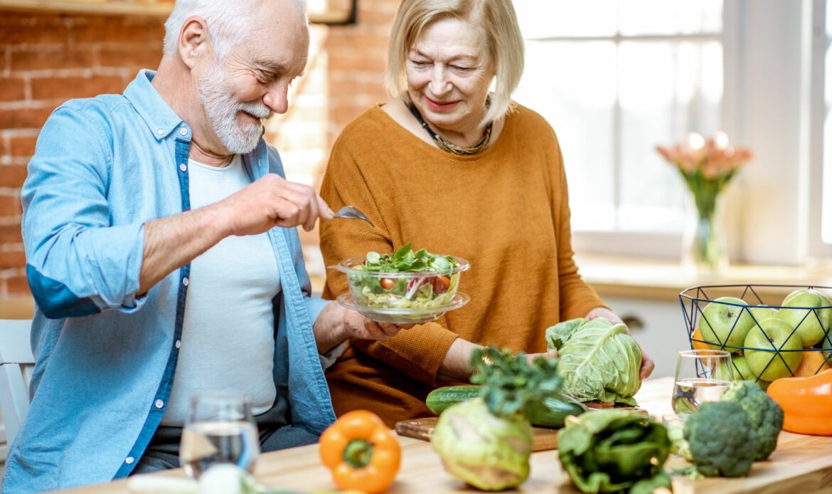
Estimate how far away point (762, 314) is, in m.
1.857
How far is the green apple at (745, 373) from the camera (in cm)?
185.6
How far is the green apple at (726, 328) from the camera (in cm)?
185.5
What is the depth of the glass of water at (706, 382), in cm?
173.7
